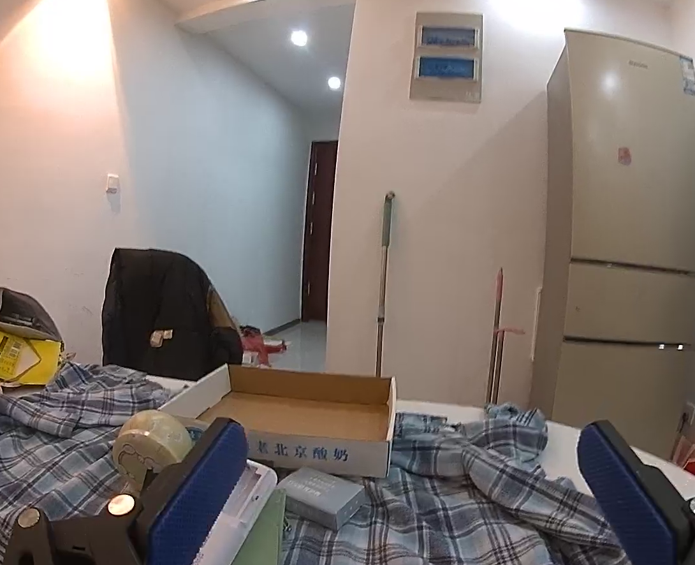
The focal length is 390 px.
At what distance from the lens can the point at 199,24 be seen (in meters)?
2.093

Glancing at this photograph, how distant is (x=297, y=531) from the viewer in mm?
263

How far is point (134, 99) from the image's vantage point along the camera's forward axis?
1.910 m

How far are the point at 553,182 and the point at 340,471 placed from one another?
1434 millimetres

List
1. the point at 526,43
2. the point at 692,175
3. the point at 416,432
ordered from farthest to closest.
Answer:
the point at 526,43, the point at 692,175, the point at 416,432

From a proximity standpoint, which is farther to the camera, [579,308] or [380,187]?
[380,187]

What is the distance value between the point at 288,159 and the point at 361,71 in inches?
99.30

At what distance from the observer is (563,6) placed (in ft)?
4.547

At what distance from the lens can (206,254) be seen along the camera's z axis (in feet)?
9.492

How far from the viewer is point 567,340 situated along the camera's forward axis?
107.8 cm

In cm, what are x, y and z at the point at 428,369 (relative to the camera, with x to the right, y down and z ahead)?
(35.5, 38.8, 168.8)

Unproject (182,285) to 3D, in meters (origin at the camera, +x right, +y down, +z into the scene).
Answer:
(-0.683, 0.003, 1.510)

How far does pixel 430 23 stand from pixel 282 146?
102.02 inches

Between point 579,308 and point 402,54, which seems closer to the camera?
point 579,308

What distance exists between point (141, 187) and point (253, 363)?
1351 mm

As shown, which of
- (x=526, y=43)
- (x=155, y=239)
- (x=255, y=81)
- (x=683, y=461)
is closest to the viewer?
(x=683, y=461)

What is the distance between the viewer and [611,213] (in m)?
1.004

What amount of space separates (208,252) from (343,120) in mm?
1647

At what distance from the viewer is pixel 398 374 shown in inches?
67.95

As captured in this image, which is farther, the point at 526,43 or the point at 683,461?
the point at 526,43

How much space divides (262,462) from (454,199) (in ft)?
4.903

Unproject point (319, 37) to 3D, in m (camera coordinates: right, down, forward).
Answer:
(-0.273, -1.806, 2.488)

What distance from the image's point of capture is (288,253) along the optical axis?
4.361 m
